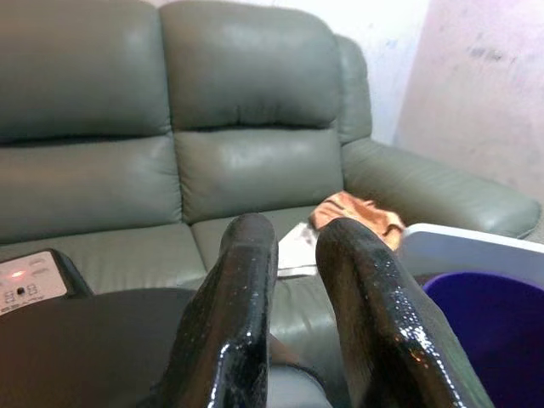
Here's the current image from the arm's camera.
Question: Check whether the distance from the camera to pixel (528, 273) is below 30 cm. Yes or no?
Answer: No

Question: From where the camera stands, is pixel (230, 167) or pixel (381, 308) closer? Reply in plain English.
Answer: Pixel (381, 308), by the look of it.

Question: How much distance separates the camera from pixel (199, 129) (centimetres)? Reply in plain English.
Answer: Around 97.0 cm.

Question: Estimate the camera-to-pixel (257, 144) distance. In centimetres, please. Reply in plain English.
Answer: Around 100.3 cm.

